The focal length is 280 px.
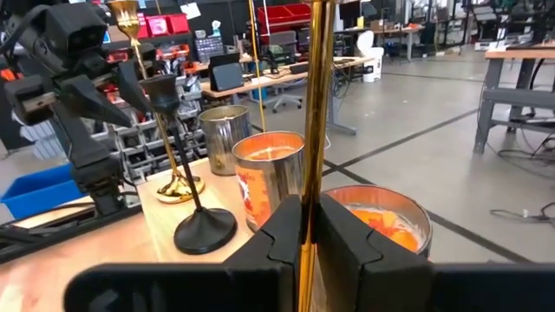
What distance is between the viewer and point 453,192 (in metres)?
1.916

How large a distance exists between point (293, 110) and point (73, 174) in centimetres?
327.1

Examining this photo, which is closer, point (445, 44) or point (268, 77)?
point (268, 77)

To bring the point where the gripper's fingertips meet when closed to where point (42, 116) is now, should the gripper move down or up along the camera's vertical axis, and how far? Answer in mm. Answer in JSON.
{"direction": "up", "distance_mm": 70}

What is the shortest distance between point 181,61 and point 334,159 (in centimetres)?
150.3

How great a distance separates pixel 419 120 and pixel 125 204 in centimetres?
314.8

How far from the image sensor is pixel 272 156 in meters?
0.307

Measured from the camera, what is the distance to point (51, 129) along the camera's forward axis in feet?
7.434

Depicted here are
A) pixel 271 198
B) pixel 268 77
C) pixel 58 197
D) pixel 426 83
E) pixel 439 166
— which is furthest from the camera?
pixel 426 83

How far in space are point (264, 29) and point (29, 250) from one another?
389.7cm

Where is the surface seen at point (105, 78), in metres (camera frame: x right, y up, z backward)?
(-0.233, 0.107, -0.372)

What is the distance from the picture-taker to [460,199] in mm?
1845

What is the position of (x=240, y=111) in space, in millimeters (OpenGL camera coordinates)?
(-64, 76, -457)

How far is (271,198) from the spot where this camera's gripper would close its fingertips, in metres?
0.164

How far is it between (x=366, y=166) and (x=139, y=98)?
2176 millimetres

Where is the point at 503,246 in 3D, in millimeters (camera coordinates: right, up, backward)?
(1177, -466, -1466)

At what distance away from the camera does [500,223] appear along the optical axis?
161.8cm

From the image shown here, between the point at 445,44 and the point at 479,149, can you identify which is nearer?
the point at 479,149

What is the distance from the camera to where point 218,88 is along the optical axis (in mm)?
2239

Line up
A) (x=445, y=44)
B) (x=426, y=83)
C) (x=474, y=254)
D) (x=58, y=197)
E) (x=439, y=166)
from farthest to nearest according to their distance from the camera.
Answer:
1. (x=445, y=44)
2. (x=426, y=83)
3. (x=439, y=166)
4. (x=58, y=197)
5. (x=474, y=254)

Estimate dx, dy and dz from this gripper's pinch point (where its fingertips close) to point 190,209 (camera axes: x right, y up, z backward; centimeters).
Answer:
(-12.7, -4.8, -25.4)

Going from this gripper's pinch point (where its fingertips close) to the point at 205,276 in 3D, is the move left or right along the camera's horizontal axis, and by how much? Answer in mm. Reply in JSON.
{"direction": "left", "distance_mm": 20}

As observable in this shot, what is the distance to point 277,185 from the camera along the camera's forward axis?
266 mm

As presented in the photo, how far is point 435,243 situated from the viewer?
1543mm

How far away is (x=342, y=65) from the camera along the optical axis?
8.802 feet

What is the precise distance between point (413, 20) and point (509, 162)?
456.1cm
